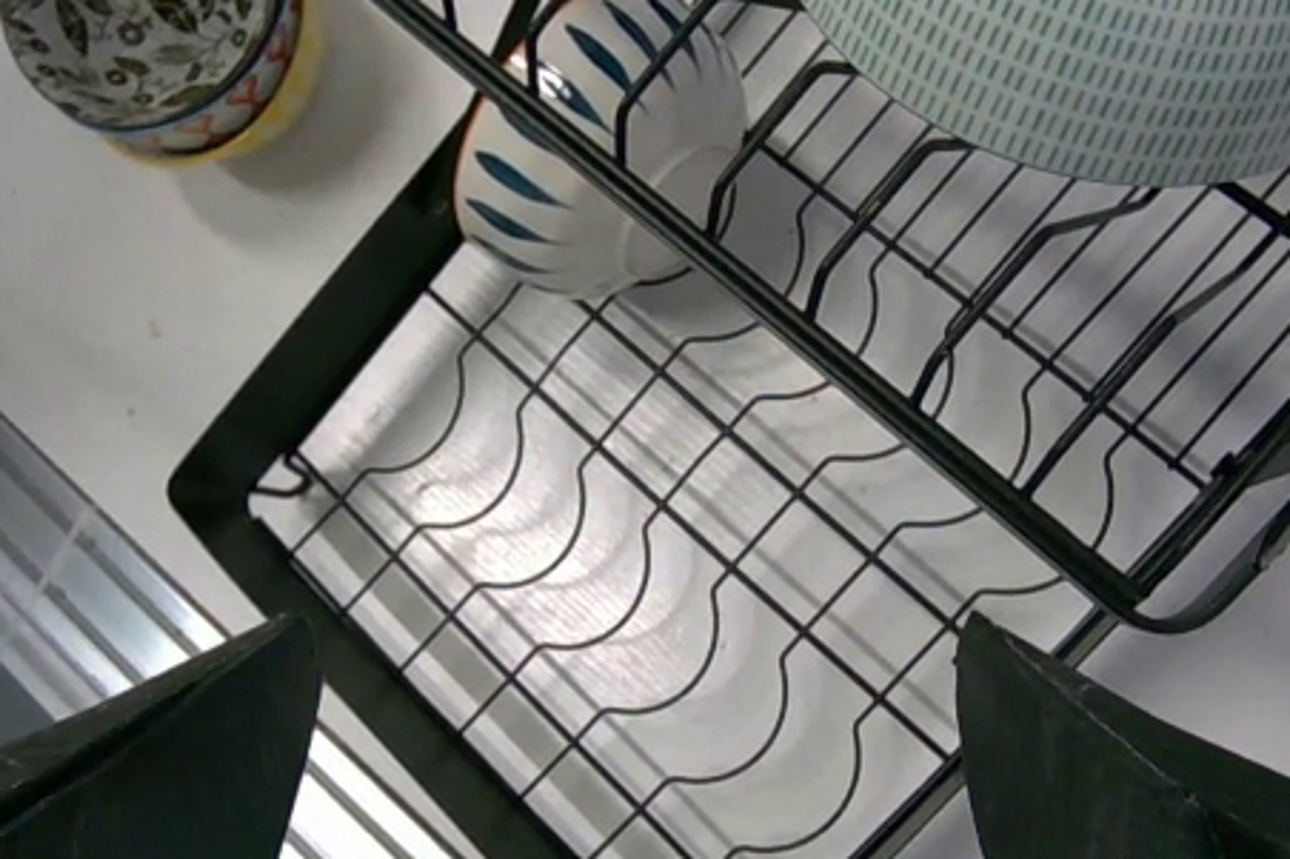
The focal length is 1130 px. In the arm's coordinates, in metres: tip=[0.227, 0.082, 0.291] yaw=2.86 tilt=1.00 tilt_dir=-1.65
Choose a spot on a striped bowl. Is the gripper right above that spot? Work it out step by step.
Striped bowl: pixel (529, 212)
Where the gripper would land: (882, 625)
Gap right in the picture ≈ -0.100 m
Gap up in the picture ≈ 0.132 m
Picture right, in the arm's axes = (cos(yaw), sin(yaw)) = (cos(2.86), sin(2.86)) = (-0.961, 0.278)
Picture up, in the arm's axes = (-sin(yaw), cos(yaw)) = (-0.278, -0.961)
Move = gap right · picture right + gap up · picture up = -0.100 · (-0.961, 0.278) + 0.132 · (-0.278, -0.961) = (0.059, -0.155) m
Target = tip + move = (0.227, 0.082) + (0.059, -0.155) = (0.286, -0.073) m
Length of the move = √(0.059² + (-0.155)²) = 0.166 m
Lined up (within 0.02 m)? 0.166 ≥ 0.02, so no
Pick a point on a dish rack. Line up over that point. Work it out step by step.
Dish rack: pixel (637, 563)
Where the gripper would land: (882, 625)
Gap right in the picture ≈ -0.092 m
Gap up in the picture ≈ 0.023 m
Picture right, in the arm's axes = (cos(yaw), sin(yaw)) = (cos(2.86), sin(2.86)) = (-0.961, 0.278)
Picture up, in the arm's axes = (-sin(yaw), cos(yaw)) = (-0.278, -0.961)
Move = gap right · picture right + gap up · picture up = -0.092 · (-0.961, 0.278) + 0.023 · (-0.278, -0.961) = (0.082, -0.048) m
Target = tip + move = (0.227, 0.082) + (0.082, -0.048) = (0.309, 0.034) m
Length of the move = √(0.082² + (-0.048)²) = 0.095 m
Already lined up (within 0.02 m)? 0.095 ≥ 0.02, so no
